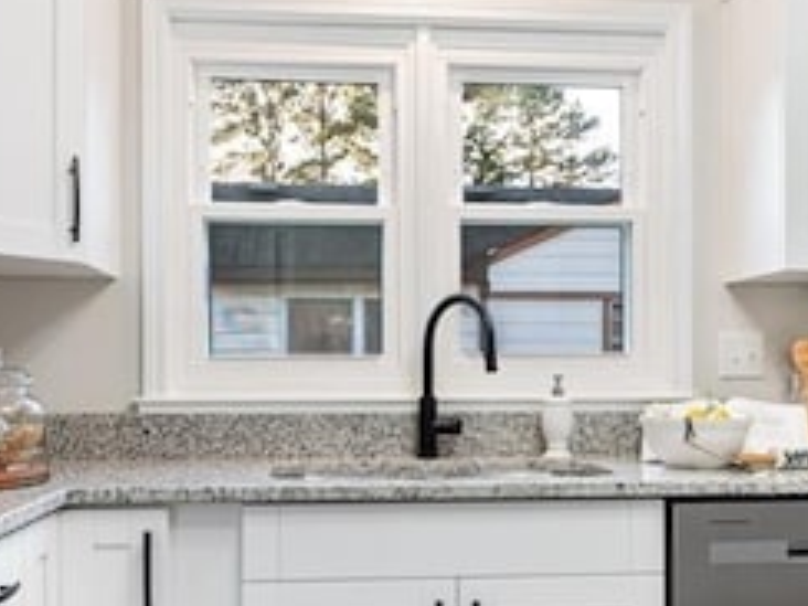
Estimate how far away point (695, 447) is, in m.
2.29
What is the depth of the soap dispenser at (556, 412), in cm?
247.3
